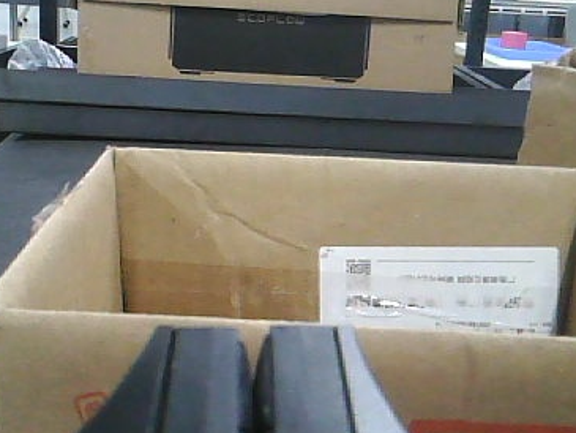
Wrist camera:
Input: Find the open cardboard box and give the pixel. It may not be in the frame, in which case answer "NOT_FOUND".
Output: (68, 395)
Input: What is the direct line distance between pixel (97, 94) and pixel (180, 111)?
Output: approx 10.2 centimeters
Input: Please identify which of pixel (166, 367) and pixel (376, 141) is nearest the camera.
Output: Looks like pixel (166, 367).
